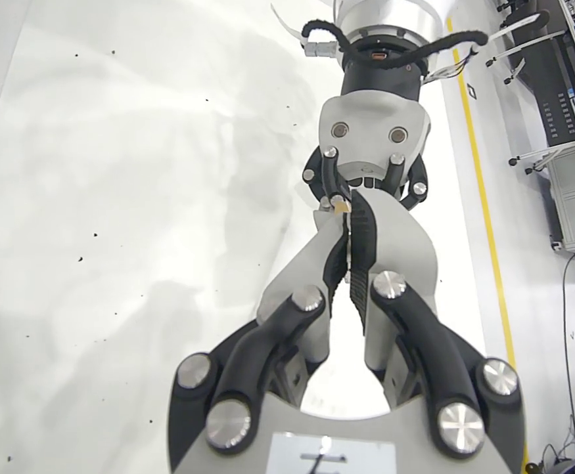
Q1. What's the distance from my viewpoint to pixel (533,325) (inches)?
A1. About 77.1 in.

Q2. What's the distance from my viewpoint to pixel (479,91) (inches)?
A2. About 91.7 in.

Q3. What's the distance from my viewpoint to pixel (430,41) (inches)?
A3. About 7.6 in.

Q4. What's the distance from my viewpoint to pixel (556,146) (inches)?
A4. About 84.4 in.

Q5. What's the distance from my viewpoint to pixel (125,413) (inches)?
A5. About 10.0 in.

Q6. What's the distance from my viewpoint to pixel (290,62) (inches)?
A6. About 15.4 in.

